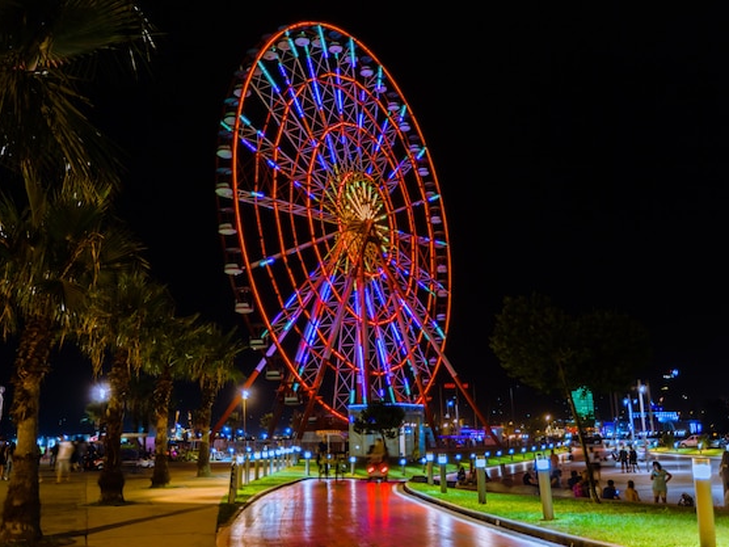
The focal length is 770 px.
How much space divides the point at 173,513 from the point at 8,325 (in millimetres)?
6552

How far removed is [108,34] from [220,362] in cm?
2766

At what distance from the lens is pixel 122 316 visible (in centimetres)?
1975

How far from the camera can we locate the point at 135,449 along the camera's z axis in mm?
57584

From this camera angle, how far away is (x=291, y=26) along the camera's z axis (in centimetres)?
3779

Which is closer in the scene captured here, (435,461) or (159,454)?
(159,454)

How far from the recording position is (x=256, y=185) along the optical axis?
35.6m

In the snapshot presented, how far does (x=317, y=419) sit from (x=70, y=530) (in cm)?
5236

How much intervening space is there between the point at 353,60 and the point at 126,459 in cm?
3289

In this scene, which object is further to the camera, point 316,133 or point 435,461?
point 435,461

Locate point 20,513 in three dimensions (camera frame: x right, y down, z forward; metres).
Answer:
(-5.46, 3.81, 12.07)

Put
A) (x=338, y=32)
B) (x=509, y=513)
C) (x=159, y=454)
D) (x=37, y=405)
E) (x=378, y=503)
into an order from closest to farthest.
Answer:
(x=37, y=405), (x=509, y=513), (x=378, y=503), (x=159, y=454), (x=338, y=32)

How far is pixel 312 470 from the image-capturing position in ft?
133

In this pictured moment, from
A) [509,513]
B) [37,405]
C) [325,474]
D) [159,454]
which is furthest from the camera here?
[325,474]

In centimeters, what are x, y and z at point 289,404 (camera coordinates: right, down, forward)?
(-426, 741, 4319)

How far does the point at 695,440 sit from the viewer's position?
69.4 metres

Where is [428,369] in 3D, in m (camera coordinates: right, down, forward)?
(4.03, 6.07, 48.57)

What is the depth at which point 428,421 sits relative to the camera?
5195 cm

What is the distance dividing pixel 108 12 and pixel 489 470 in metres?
40.0

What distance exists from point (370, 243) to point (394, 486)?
668 inches

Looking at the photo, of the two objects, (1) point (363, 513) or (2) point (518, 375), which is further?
(2) point (518, 375)

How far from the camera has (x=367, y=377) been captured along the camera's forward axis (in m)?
44.4

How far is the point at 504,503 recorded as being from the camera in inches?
733
